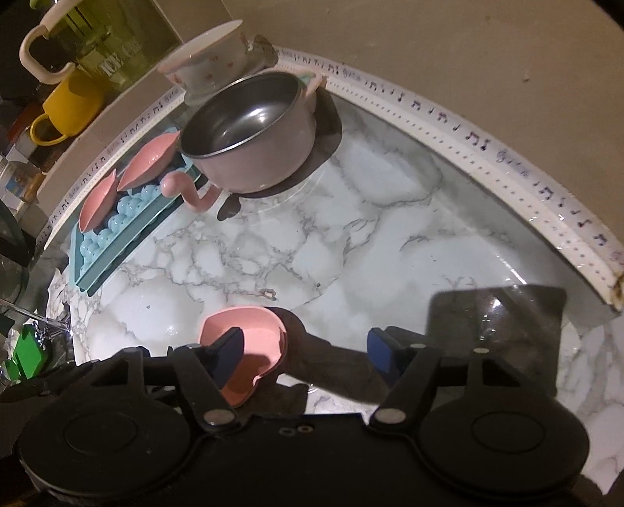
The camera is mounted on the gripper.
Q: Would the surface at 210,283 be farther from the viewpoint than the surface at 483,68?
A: Yes
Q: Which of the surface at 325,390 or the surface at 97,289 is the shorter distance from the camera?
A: The surface at 325,390
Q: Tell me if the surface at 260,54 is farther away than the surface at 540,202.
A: Yes
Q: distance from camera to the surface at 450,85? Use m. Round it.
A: Approx. 0.13 m
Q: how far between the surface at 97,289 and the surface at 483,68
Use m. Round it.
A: Approx. 0.44 m
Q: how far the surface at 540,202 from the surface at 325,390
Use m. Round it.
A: Approx. 0.18 m
